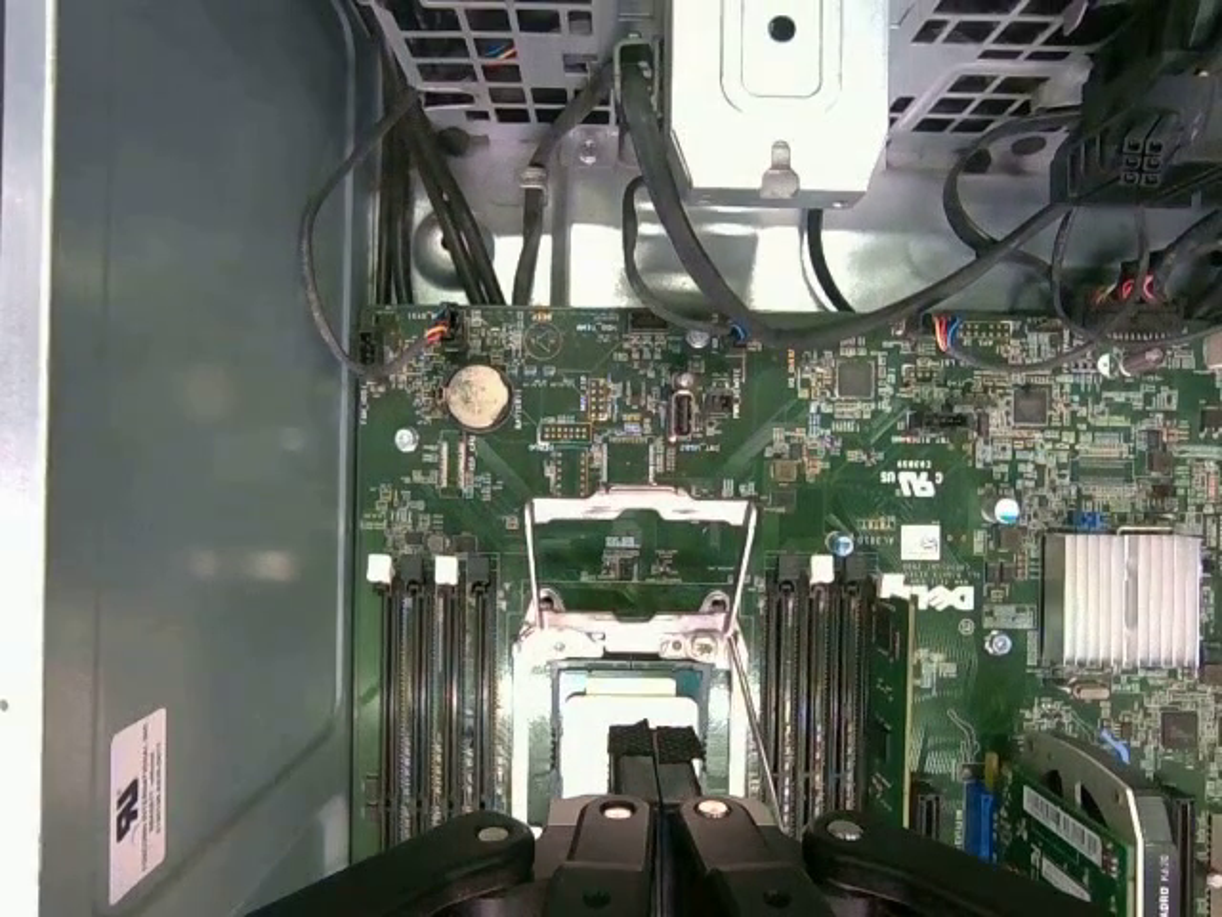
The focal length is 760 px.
open gripper how much for the heatsink?

1.9 inches

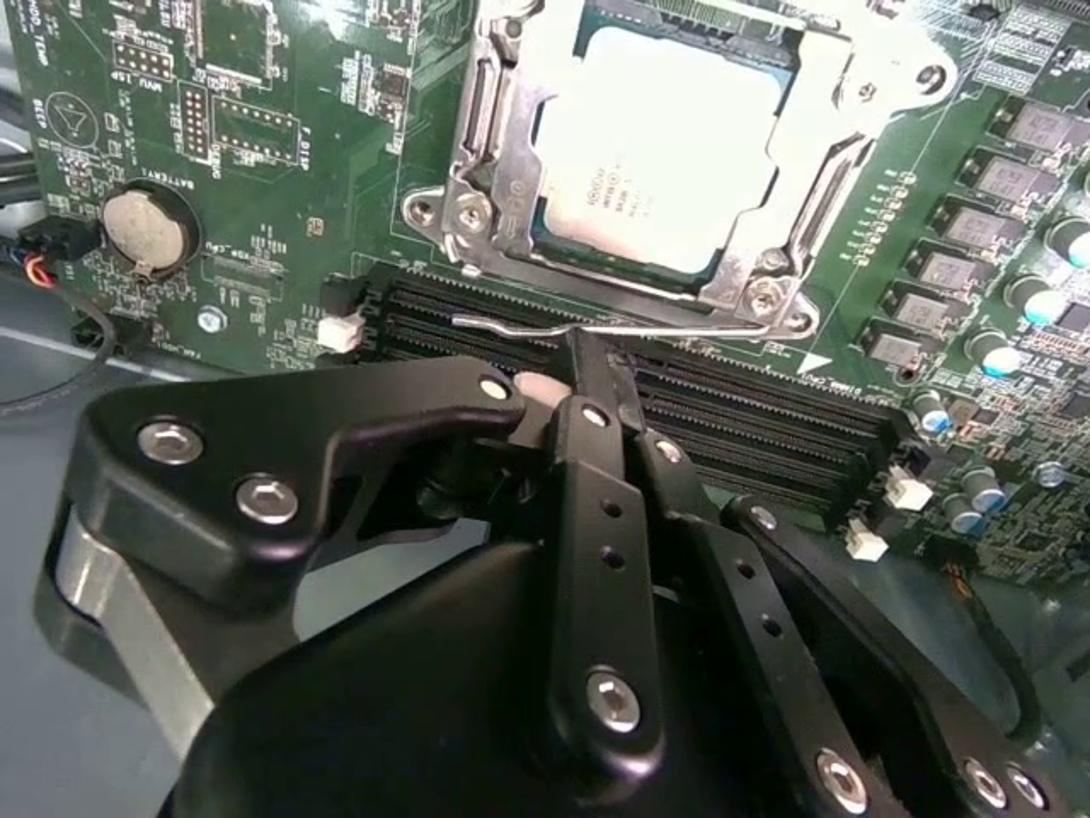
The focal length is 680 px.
open gripper how much for the cpu?

1.9 inches

